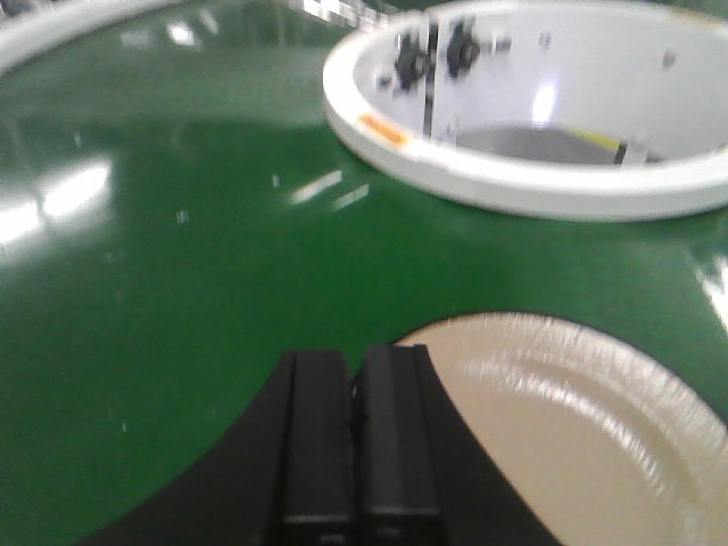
Prompt: From the camera's point of view, is the disk at pixel <570, 432> or the surface at <594, 109> farther away? Answer in JSON.
Response: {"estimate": "surface at <594, 109>"}

Prompt: Taking depth into account, what's the distance between the disk at pixel <570, 432> and the surface at <400, 197>? [centimeters] Answer in JSON.
Response: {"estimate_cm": 30.3}

Prompt: Distance of the surface at <455, 72> relative to the surface at <594, 109>? [centimeters] Answer in JSON.
Response: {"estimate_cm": 25.9}

Prompt: How much is the distance from the surface at <333, 143> to the surface at <375, 170>? [centimeters] Answer in JSON.
Response: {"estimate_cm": 8.2}

